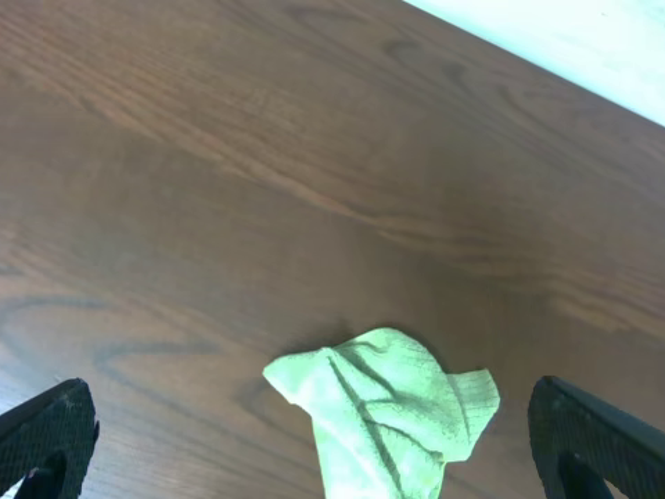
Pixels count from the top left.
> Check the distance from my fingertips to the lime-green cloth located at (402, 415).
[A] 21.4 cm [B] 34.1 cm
[B] 34.1 cm
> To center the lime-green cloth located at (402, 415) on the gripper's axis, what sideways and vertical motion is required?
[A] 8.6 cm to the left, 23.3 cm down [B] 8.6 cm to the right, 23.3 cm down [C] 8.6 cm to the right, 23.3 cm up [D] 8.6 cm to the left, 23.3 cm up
[B] 8.6 cm to the right, 23.3 cm down
